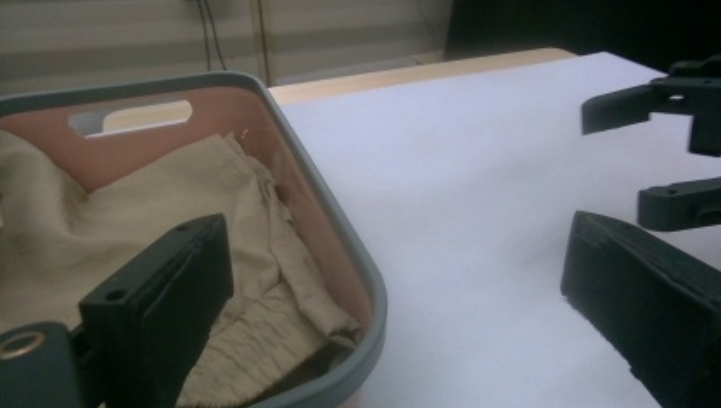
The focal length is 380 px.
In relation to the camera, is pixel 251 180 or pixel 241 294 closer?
pixel 241 294

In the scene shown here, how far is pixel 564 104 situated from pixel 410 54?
4.772 ft

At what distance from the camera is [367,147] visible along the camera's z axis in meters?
0.391

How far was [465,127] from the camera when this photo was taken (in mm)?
433

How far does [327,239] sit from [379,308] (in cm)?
6.4

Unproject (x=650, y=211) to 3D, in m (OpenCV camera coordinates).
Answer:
(0.135, 0.004, 0.173)

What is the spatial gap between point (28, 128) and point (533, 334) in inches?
14.37

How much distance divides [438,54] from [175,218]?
2043 mm

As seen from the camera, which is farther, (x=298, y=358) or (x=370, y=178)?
(x=370, y=178)

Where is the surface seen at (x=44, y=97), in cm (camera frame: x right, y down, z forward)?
(-21.8, -7.3, 25.6)

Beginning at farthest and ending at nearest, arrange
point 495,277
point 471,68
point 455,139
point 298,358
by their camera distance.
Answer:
point 471,68, point 455,139, point 495,277, point 298,358

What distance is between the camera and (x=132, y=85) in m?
0.275

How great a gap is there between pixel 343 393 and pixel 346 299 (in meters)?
0.061

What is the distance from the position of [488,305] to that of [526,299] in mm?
28

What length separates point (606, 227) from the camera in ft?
0.266

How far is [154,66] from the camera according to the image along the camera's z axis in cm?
128.4

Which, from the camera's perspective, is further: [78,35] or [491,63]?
[78,35]

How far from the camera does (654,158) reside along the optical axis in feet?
1.314

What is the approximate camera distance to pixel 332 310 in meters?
0.173

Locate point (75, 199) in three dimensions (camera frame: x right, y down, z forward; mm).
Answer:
(-198, -3, 258)

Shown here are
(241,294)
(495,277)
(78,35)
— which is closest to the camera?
(241,294)

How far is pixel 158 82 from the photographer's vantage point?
0.282 metres

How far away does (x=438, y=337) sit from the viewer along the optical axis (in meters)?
0.227
